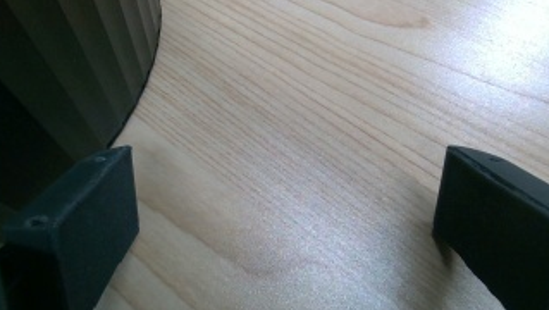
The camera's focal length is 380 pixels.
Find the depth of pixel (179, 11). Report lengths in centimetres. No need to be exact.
~14 cm
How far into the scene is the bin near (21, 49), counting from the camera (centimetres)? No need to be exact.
~7 cm
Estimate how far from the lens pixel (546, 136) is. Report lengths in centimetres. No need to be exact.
~12 cm
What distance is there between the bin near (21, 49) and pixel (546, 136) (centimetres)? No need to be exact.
~14 cm
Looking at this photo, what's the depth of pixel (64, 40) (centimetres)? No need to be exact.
~8 cm
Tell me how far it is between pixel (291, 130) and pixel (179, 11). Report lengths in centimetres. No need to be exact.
~7 cm
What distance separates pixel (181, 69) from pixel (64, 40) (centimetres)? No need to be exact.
~5 cm
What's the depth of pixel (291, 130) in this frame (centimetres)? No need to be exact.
~12 cm
